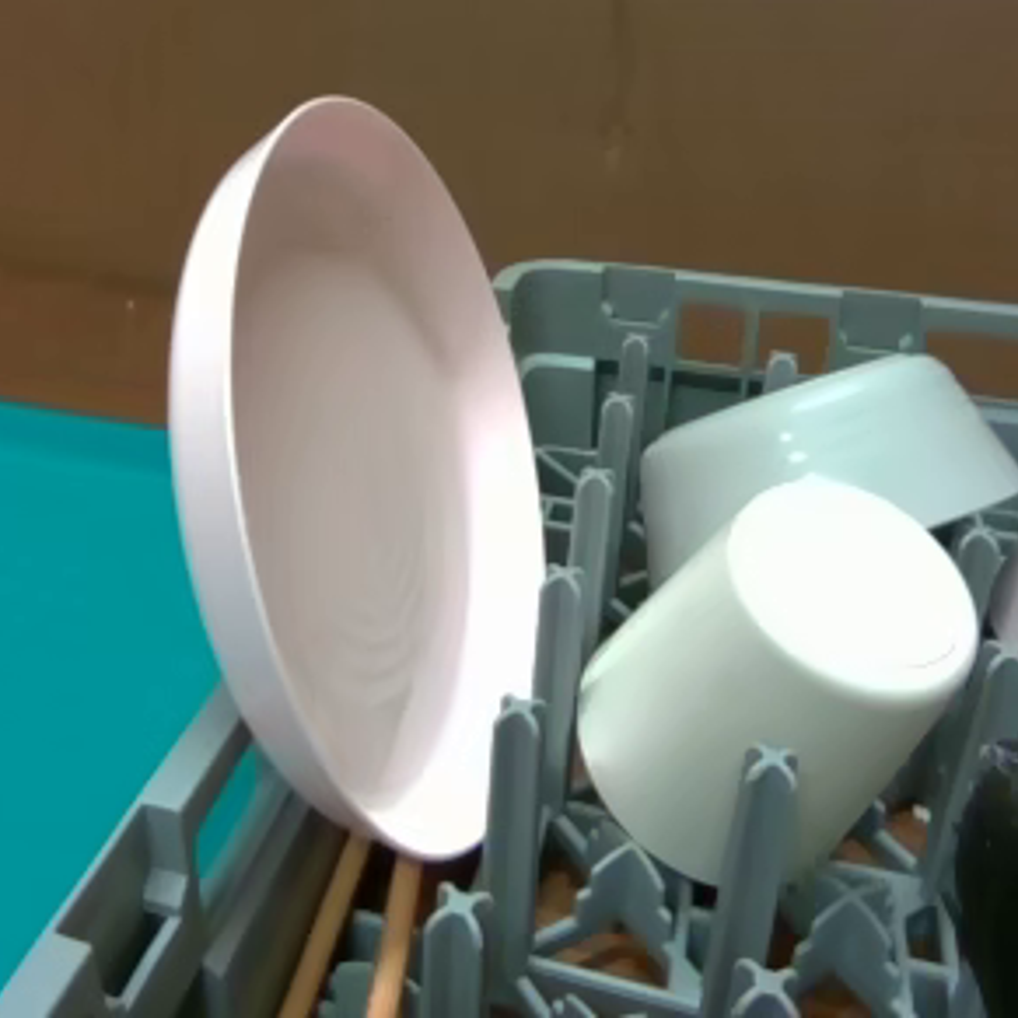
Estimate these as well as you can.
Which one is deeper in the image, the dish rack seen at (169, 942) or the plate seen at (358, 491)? The plate.
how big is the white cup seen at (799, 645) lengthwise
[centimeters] 10.0 cm.
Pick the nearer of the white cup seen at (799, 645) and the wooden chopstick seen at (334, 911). The white cup.
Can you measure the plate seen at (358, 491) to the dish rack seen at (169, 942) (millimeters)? 125 mm.
